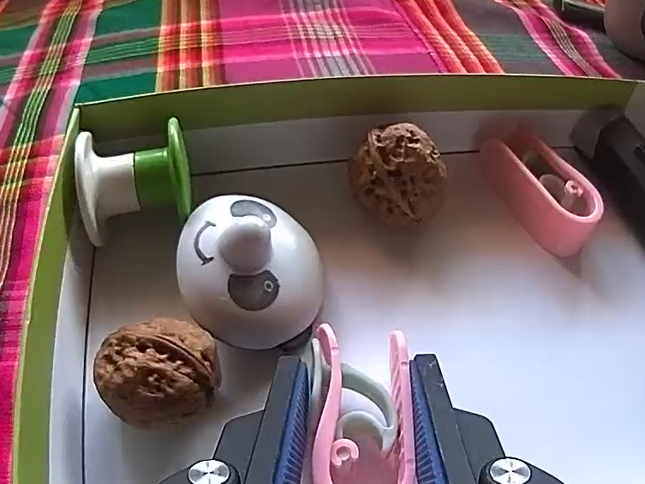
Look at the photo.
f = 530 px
Operator: Stitching this image onto the left end of a panorama, would the pink curled plastic clip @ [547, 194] sit nearer the stitch line than the far edge?
Robot: Yes.
Operator: Where would you grab the pink curled plastic clip, its right or left side, to pull it out toward the nearest side edge of the image?
Robot: Right.
